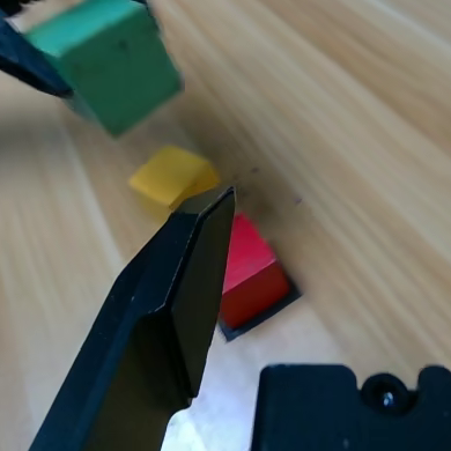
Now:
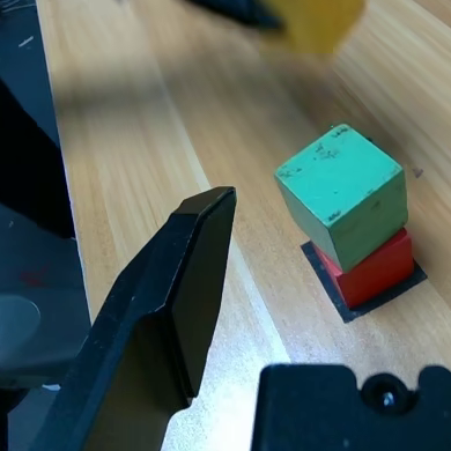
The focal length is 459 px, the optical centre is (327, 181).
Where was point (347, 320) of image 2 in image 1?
[230, 339]
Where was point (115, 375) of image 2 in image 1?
on the gripper
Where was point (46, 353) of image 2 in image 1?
out of view
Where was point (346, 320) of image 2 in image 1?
[229, 339]
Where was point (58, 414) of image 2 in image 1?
on the gripper
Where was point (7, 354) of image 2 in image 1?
out of view
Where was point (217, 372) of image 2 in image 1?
hidden
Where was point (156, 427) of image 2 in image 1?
on the gripper
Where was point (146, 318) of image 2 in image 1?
on the gripper
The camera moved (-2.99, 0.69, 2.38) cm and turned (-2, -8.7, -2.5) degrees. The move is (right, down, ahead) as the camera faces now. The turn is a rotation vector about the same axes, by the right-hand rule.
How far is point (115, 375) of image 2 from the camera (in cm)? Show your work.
Same point in image 1: it moves with the camera, so can't triangulate
Estimated depth ≈ 6.9 cm
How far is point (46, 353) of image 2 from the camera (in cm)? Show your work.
Same point in image 1: out of view, so can't triangulate
Estimated depth ≈ 40.6 cm
